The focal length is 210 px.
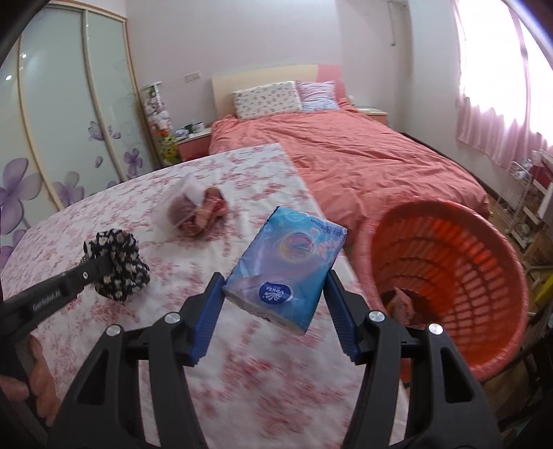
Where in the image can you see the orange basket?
[498,276]

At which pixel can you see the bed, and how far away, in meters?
[363,155], 1.026 meters

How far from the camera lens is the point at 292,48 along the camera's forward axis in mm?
1761

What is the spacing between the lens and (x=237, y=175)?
38.1 cm

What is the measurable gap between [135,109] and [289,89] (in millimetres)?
1709

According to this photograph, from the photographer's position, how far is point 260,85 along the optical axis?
75.40 inches

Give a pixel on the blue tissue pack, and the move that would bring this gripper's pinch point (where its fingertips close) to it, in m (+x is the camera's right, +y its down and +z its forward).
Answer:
[288,264], offset (0.006, -0.015, -0.012)

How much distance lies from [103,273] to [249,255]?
0.145m

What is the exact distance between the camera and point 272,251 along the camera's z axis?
124mm

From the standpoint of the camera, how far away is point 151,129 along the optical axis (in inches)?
77.81

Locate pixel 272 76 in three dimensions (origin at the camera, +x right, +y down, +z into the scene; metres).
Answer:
(-0.034, -1.609, 1.881)

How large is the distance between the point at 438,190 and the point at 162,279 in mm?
968

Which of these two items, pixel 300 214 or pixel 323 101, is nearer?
pixel 300 214

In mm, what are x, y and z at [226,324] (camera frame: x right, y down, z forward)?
(-42, 85, 165)

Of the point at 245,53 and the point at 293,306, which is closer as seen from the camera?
the point at 293,306

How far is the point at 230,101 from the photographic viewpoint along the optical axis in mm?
1970

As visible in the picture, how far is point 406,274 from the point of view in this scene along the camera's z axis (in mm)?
362

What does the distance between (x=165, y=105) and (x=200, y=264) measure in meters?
2.502

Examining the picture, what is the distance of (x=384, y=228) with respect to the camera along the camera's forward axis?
0.895ft

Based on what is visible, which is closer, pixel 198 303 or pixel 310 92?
pixel 198 303
